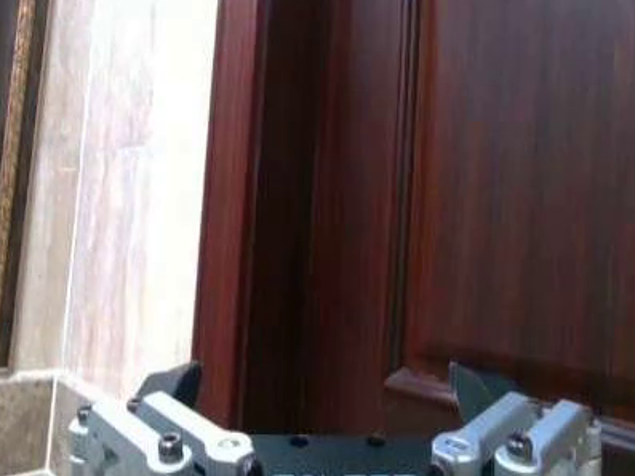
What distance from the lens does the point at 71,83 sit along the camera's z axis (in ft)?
2.904

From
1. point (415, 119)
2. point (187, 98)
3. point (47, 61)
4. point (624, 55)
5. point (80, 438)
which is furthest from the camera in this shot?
point (47, 61)

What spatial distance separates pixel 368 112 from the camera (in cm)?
61.7

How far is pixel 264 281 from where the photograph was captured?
0.608 meters

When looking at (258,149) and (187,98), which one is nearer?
(258,149)

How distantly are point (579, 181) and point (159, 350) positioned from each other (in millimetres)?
518

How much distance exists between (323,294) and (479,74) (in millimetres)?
259

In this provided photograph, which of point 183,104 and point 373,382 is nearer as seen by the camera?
point 373,382

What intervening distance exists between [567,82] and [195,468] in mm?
453

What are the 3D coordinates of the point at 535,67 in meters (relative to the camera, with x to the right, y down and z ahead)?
(0.207, -0.122, 0.495)

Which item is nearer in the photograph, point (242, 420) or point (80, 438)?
point (80, 438)

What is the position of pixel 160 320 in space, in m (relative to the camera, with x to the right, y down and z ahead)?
(-0.209, 0.082, 0.696)

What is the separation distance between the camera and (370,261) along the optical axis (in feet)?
1.968

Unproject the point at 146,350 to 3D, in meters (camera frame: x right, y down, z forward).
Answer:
(-0.234, 0.115, 0.712)

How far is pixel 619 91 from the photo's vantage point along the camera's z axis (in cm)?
44.7

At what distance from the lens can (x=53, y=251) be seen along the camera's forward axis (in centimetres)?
86.3

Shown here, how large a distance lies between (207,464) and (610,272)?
0.416 m

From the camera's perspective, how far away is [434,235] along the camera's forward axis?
1.815 feet

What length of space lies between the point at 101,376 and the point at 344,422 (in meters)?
0.402

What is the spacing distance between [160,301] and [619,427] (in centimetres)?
53.1

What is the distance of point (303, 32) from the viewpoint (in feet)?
2.107

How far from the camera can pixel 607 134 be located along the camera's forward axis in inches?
17.79

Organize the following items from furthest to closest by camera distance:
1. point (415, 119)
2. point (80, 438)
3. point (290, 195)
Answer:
point (290, 195)
point (415, 119)
point (80, 438)
